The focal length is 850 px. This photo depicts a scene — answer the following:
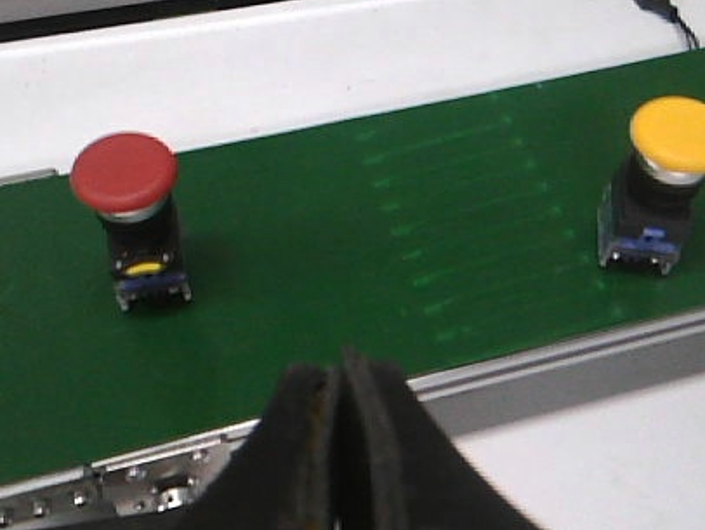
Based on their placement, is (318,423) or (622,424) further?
(622,424)

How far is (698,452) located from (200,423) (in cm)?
23.6

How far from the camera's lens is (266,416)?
97 mm

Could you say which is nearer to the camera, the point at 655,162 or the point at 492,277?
the point at 655,162

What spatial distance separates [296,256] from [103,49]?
0.846 ft

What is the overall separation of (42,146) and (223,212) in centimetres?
17.1

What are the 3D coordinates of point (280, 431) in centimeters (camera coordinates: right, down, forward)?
(-0.8, 1.8, 9.3)

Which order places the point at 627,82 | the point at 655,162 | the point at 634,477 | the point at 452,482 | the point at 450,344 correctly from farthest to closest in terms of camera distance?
1. the point at 627,82
2. the point at 634,477
3. the point at 450,344
4. the point at 655,162
5. the point at 452,482

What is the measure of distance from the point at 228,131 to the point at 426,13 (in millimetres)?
169

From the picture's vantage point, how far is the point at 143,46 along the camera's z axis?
0.557m

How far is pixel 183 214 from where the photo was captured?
39.5cm

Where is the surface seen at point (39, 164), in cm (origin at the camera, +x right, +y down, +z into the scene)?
(-18.4, -5.9, 49.8)

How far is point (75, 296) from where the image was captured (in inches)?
14.50

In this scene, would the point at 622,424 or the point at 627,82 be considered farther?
the point at 627,82

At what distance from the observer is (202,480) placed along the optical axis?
1.152 feet

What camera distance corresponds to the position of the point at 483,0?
0.591m

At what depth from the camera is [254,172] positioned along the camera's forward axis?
0.410 meters

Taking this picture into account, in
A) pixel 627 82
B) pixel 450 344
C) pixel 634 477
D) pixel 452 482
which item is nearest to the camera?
pixel 452 482

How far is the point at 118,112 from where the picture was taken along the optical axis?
522 mm

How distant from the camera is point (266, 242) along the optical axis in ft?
1.273

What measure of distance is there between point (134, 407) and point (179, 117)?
23.6 centimetres

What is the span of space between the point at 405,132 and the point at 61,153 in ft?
0.697

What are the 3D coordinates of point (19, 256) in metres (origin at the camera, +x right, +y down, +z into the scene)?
(-0.148, -0.004, 0.379)
